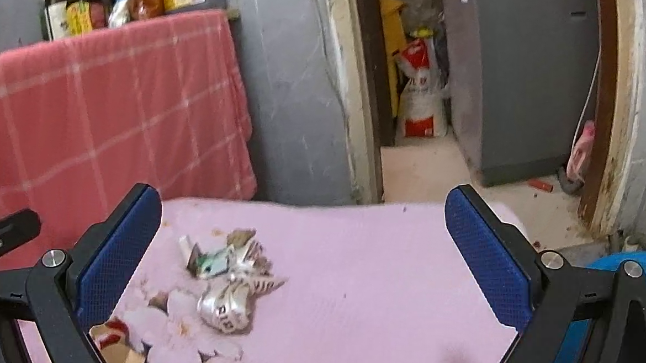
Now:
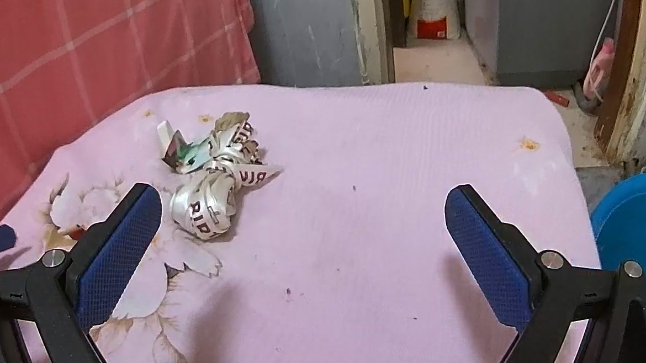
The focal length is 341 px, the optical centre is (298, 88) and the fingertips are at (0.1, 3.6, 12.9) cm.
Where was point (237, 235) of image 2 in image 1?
[253, 329]
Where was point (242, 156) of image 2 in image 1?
[255, 270]
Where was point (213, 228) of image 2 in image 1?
[236, 325]
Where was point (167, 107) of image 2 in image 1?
[181, 218]
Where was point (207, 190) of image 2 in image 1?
[230, 297]
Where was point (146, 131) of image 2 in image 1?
[165, 240]
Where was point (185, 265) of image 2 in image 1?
[215, 352]
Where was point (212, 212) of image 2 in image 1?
[235, 314]
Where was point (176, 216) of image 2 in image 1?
[204, 315]
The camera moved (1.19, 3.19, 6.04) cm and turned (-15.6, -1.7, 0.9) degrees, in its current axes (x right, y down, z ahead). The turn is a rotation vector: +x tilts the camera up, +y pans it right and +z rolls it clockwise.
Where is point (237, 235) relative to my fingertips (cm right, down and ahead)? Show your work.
Same point in image 1: (253, 329)
Lens distortion: too large to triangulate
Depth ≈ 18.0 cm
Right of the camera ≈ -3.5 cm
Down from the camera ≈ 8.4 cm
Offset = (right, down, depth) − fingertips = (-3.5, 8.4, 18.0) − (0.1, 3.6, 12.9) = (-3.6, 4.8, 5.1) cm
Between the fingers? no
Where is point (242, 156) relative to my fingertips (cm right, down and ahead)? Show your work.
Same point in image 1: (255, 270)
Lens distortion: too large to triangulate
Depth ≈ 22.1 cm
Right of the camera ≈ -3.7 cm
Down from the camera ≈ 4.6 cm
Offset = (right, down, depth) − fingertips = (-3.7, 4.6, 22.1) − (0.1, 3.6, 12.9) = (-3.8, 1.0, 9.2) cm
Between the fingers? no
